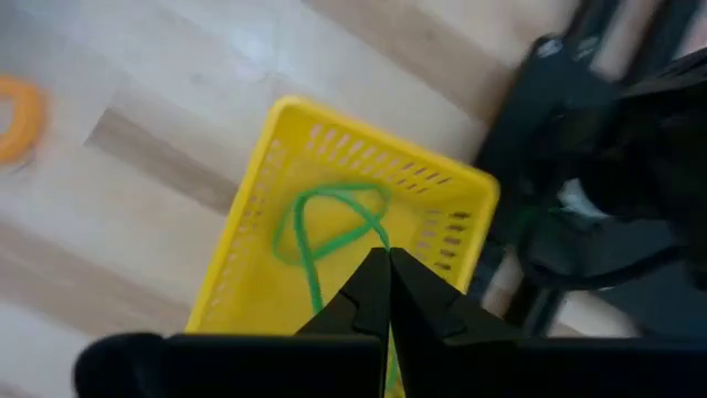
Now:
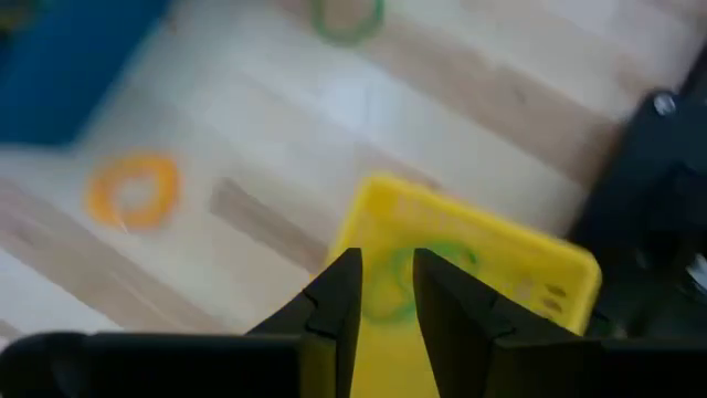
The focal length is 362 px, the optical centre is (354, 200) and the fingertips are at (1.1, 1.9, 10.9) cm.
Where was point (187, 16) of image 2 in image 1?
out of view
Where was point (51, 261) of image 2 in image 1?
out of view
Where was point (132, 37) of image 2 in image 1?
out of view
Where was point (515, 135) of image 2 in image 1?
[425, 74]
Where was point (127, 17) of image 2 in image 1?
out of view
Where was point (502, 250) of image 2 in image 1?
[414, 180]
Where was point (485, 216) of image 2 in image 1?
[401, 144]
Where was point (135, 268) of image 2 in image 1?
out of view
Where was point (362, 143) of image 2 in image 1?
[273, 73]
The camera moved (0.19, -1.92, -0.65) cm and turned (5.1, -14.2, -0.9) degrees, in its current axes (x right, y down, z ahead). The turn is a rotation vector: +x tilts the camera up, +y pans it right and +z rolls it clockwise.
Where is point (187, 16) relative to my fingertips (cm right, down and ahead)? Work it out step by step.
Same point in image 1: out of view, so can't triangulate
Estimated depth: about 23.9 cm
Right of the camera: about -11.1 cm
Down from the camera: about -12.3 cm
Offset = (right, down, depth) - fingertips = (-11.1, -12.3, 23.9) - (1.1, 1.9, 10.9) = (-12.2, -14.2, 13.0) cm
Would closing now pinch that exact spot? no
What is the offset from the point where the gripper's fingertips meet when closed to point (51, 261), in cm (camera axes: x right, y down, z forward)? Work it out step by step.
Same point in image 1: out of view, so can't triangulate
Estimated depth: about 22.9 cm
Right of the camera: about -19.4 cm
Down from the camera: about 3.9 cm
Offset = (right, down, depth) - fingertips = (-19.4, 3.9, 22.9) - (1.1, 1.9, 10.9) = (-20.5, 2.0, 12.0) cm
Would closing now pinch that exact spot? no
